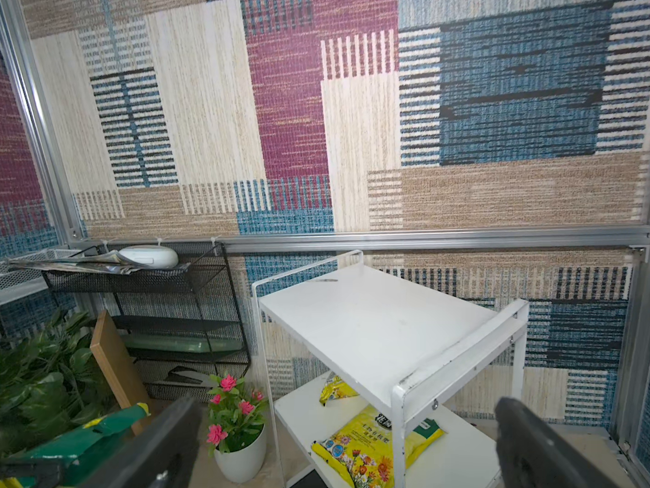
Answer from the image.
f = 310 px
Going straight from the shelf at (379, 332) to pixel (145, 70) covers 66.2 cm.
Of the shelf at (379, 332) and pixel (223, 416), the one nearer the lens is the shelf at (379, 332).
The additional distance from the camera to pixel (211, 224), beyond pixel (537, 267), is 14.3 cm.
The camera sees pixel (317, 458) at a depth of 41.3 cm.
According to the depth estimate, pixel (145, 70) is 64.5 cm from the camera.
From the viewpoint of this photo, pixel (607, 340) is 56.8 cm away.
